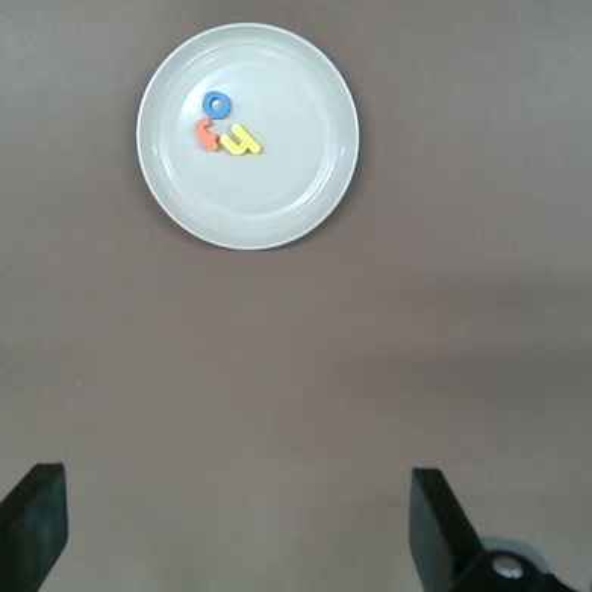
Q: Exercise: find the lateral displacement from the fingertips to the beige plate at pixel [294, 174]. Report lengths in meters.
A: right by 0.026 m
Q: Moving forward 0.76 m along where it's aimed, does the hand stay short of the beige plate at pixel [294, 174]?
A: no
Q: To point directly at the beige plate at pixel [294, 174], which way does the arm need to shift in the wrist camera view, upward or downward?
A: up
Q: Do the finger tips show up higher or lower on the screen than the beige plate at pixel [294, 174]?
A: lower
